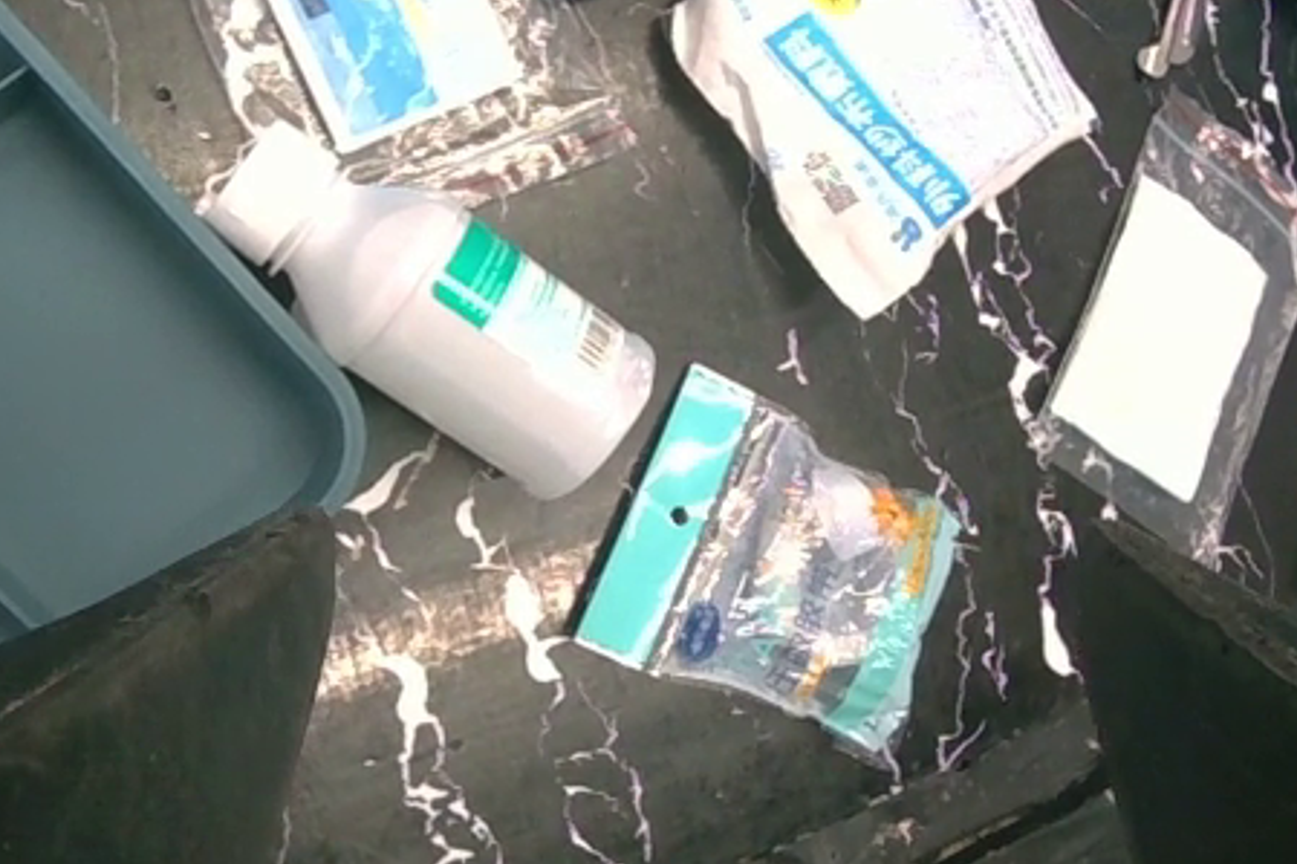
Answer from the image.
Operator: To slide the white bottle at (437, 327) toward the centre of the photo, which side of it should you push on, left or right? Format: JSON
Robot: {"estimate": "left"}
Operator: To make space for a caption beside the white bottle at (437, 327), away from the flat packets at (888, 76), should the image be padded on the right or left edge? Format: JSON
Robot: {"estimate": "left"}
